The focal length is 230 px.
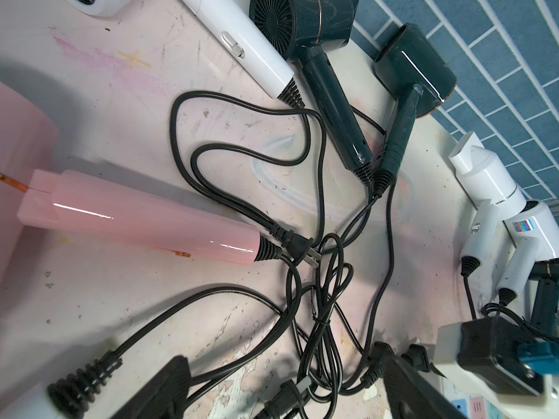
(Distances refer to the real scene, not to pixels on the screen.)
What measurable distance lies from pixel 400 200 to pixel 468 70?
0.839ft

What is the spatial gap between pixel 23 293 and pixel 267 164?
191 millimetres

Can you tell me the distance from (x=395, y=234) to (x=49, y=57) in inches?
14.55

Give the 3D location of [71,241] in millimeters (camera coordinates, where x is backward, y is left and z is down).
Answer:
(-154, 132, 20)

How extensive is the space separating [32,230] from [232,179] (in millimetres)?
133

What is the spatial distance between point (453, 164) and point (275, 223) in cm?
38.5

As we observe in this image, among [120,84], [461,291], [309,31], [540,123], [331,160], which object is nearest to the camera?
[120,84]

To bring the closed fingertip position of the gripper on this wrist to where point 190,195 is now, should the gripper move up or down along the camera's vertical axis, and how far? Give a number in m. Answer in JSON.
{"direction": "up", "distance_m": 0.066}

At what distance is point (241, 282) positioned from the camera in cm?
19.7

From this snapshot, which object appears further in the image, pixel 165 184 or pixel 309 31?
pixel 309 31

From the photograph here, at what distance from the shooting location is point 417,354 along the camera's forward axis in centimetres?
25.3

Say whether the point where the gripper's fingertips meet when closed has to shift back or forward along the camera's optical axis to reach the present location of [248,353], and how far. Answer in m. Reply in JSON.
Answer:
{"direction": "forward", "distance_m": 0.075}

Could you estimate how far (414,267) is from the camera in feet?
1.033

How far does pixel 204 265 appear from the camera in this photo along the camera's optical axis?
0.613ft

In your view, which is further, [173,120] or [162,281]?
[173,120]

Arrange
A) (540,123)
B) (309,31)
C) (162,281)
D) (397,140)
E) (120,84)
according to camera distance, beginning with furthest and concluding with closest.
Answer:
(540,123)
(397,140)
(309,31)
(120,84)
(162,281)

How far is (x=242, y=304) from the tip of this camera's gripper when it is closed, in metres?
0.108

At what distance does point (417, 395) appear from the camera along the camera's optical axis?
0.070 m

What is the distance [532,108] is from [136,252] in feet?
2.125

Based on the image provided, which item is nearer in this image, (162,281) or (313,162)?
(162,281)

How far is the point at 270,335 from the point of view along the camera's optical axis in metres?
0.183

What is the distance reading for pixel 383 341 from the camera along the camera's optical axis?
254 mm

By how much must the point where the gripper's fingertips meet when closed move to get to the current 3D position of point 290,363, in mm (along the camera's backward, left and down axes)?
(-106, -6, 69)

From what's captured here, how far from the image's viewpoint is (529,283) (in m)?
0.494

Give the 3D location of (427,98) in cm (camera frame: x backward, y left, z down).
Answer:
(-35.2, -22.1, -15.3)

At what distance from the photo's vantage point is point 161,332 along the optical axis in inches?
6.37

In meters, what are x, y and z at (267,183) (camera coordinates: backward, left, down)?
(-0.235, 0.012, -0.023)
